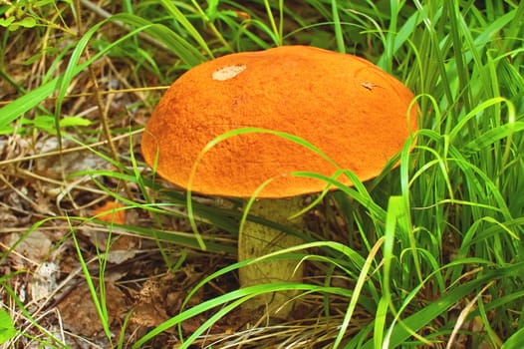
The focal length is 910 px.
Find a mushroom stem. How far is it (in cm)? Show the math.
Pixel: (269, 244)
Endpoints: (270, 313), (274, 199)
Size in the image = sqrt((274 - 270)^2 + (313 - 199)^2) = 114 px
Physical size ≈ 6.2 cm
Depth = focal length * physical size / size in the image = 910 * 6.2 / 114 = 49.5 cm
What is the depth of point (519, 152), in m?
0.450
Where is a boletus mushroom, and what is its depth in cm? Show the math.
Pixel: (283, 106)
Endpoints: (159, 174), (412, 94)
Size in the image = sqrt((412 - 159)^2 + (174 - 94)^2) = 265 px
Physical size ≈ 12.6 cm
Depth = focal length * physical size / size in the image = 910 * 12.6 / 265 = 43.3 cm
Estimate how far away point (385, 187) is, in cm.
49.7
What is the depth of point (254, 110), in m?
0.428
